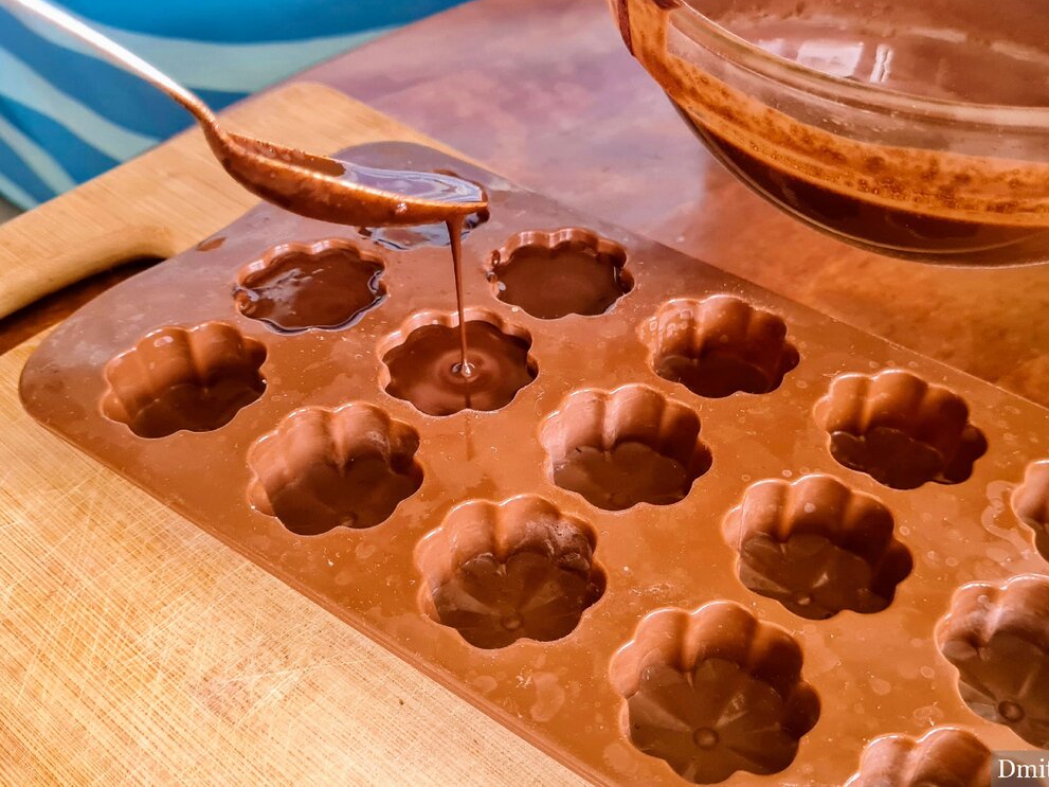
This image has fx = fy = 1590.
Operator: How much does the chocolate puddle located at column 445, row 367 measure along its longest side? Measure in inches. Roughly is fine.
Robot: 1 in
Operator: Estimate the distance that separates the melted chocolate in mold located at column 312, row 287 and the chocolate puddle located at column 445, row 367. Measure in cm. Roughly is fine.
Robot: 3 cm
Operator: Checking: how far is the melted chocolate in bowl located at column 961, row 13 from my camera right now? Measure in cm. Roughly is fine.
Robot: 28 cm
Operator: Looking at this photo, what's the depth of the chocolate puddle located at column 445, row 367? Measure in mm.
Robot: 293 mm
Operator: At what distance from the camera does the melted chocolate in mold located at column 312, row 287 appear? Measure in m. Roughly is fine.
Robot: 0.31 m
